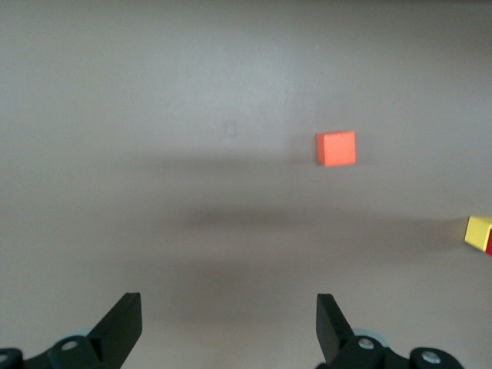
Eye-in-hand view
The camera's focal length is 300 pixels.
- Point the gripper at the orange cube: going by the camera picture, up or down? Reply in plain English.
- Move up in the image.
- Looking at the gripper, is the orange cube off to its left or its right? Reply in plain English.
- That's right.
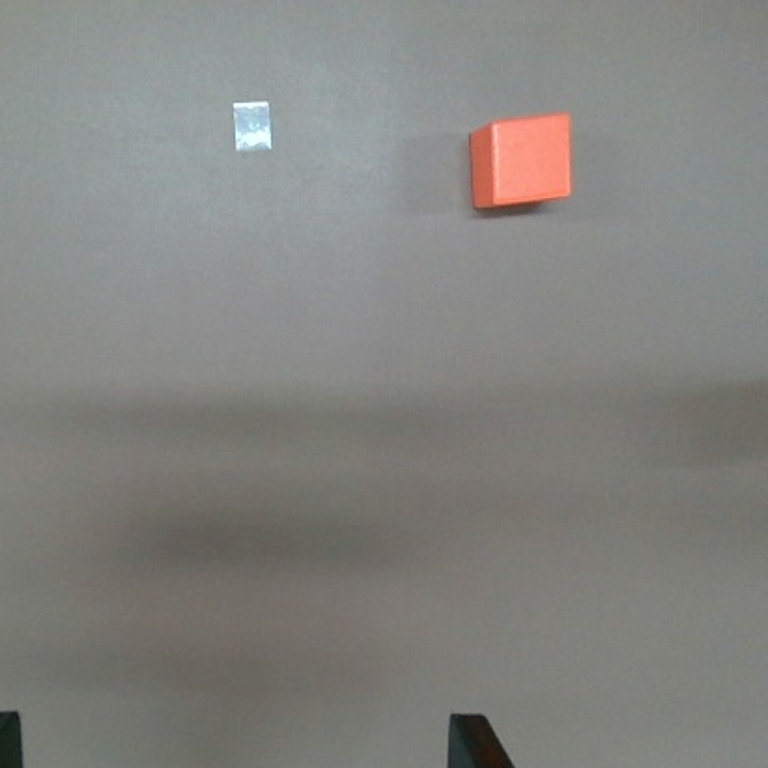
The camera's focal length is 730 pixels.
- Point the gripper at the orange cube: going by the camera picture, up or down? Reply in plain English.
- Move up in the image.
- Looking at the gripper, is the orange cube off to its left or its right? Reply in plain English.
- That's right.
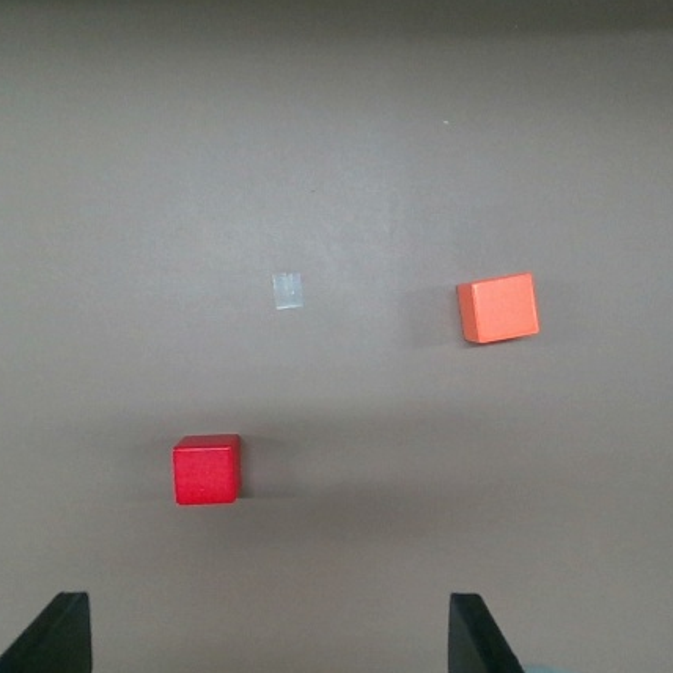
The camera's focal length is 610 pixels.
- Point the gripper at the orange cube: going by the camera picture, up or down? Reply in plain English.
- Move up in the image.
- Looking at the gripper, is the orange cube off to its left or its right? Reply in plain English.
- That's right.
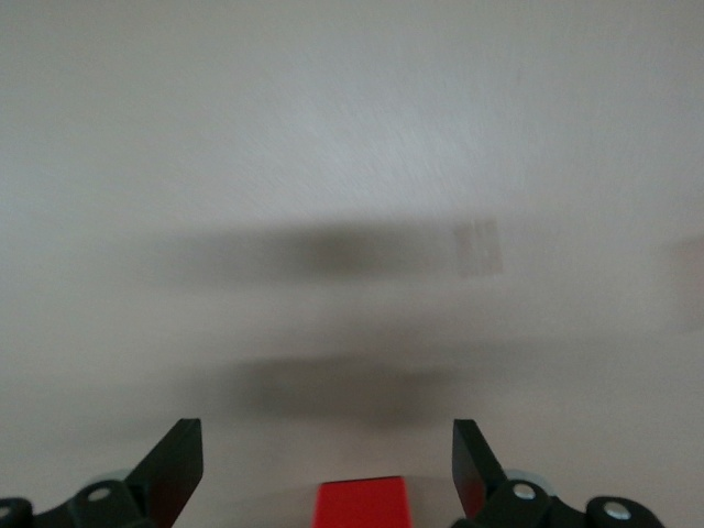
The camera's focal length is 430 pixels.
- Point the gripper at the red block: going by the camera picture, up or down? Reply in plain English.
- Move down in the image.
- Looking at the gripper, is the red block off to its left or its right? Reply in plain English.
- That's right.
